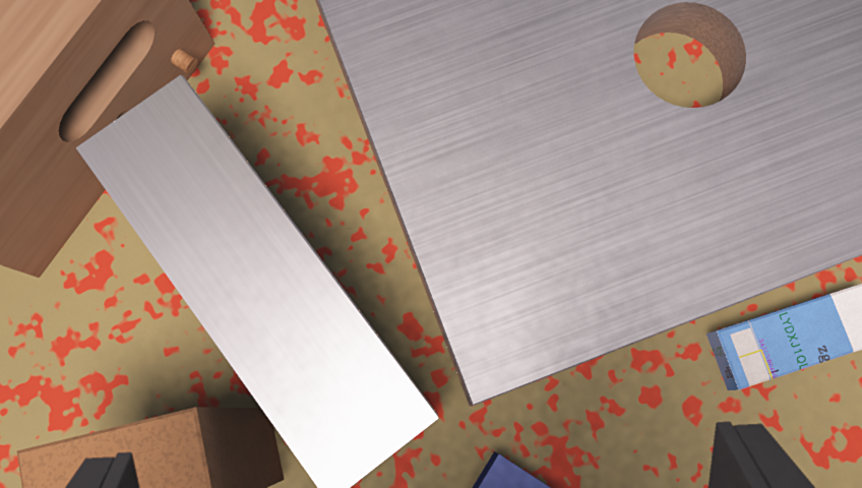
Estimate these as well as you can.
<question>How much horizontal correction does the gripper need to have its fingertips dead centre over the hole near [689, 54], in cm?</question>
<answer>15.8</answer>
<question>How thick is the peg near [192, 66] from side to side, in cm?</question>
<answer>0.6</answer>
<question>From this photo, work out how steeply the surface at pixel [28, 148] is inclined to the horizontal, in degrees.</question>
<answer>90</answer>
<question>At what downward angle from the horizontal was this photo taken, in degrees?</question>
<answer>79</answer>
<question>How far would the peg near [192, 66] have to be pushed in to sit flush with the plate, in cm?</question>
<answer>0.7</answer>
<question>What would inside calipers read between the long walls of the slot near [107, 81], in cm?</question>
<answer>1.8</answer>
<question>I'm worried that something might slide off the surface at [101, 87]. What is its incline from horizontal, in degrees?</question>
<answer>0</answer>
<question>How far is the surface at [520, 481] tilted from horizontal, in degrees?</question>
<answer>0</answer>
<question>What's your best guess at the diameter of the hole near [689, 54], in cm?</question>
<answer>3.9</answer>
